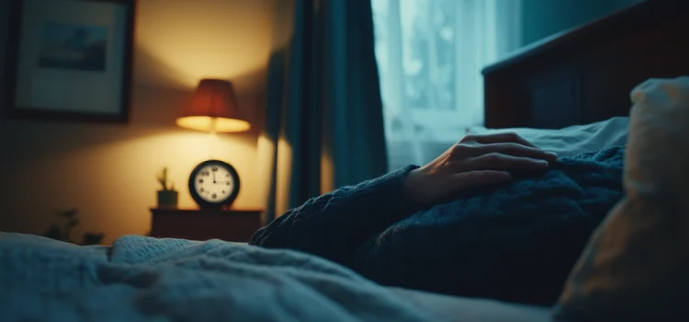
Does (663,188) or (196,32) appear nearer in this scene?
(663,188)

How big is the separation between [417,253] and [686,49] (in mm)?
1020

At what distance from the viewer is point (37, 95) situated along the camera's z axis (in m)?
2.43

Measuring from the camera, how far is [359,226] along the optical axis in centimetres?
71

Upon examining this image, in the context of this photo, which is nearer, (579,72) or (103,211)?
(579,72)

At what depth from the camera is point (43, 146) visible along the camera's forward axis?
2.43 metres

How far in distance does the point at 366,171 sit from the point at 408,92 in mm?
414

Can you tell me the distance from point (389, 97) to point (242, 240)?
902 mm

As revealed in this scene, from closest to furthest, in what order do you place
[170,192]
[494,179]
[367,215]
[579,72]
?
[494,179] < [367,215] < [579,72] < [170,192]

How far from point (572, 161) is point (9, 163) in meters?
2.44

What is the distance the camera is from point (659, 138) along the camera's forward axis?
1.31 ft

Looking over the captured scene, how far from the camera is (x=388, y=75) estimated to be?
2512 mm

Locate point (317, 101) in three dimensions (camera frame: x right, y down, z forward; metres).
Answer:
(-0.11, -0.25, 2.40)

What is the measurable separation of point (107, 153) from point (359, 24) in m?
1.22

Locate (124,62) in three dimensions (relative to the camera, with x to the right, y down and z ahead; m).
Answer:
(-0.96, -0.43, 2.50)

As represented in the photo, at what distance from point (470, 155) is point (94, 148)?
2163 mm

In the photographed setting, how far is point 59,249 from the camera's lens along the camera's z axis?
495 millimetres

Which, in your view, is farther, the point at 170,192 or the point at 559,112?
the point at 170,192

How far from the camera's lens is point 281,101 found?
2451 mm

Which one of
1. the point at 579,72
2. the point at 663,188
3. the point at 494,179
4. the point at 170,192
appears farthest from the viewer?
the point at 170,192

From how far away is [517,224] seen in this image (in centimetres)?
51

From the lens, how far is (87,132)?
2.46 meters

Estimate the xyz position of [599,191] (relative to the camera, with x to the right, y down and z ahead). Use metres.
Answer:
(0.23, 0.03, 0.52)
